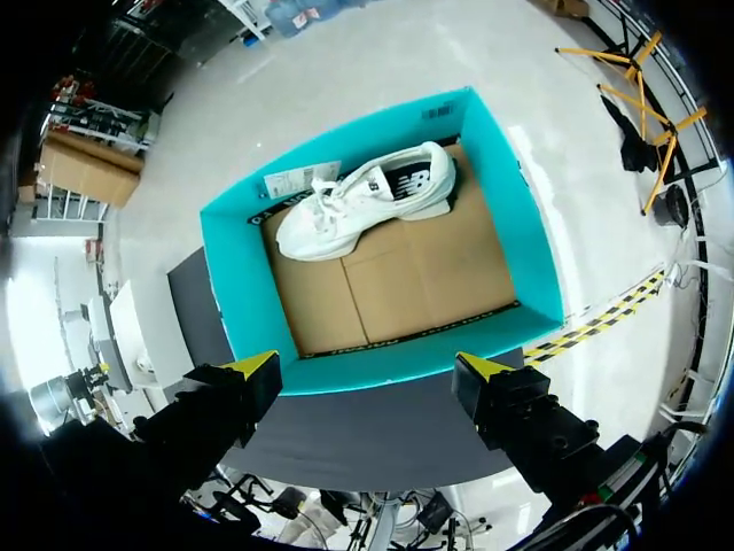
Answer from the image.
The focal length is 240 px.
[request] Depth estimate for pixel x=268, y=203, please. (Unit: inches) Roughly is fine. Format: JSON
[reply] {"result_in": 15}
[request] Depth estimate for pixel x=212, y=274, please. (Unit: inches) Roughly is fine. Format: JSON
[reply] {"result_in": 11}
[request] Depth estimate for pixel x=553, y=210, please. (Unit: inches) Roughly is fine. Format: JSON
[reply] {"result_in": 37}
[request] Depth estimate for pixel x=201, y=301, please. (Unit: inches) Roughly is fine. Format: JSON
[reply] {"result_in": 20}
[request] Depth estimate for pixel x=287, y=116, please. (Unit: inches) Roughly is fine. Format: JSON
[reply] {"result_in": 46}
[request] Depth estimate for pixel x=326, y=403, please. (Unit: inches) Roughly is fine. Format: JSON
[reply] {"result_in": 17}
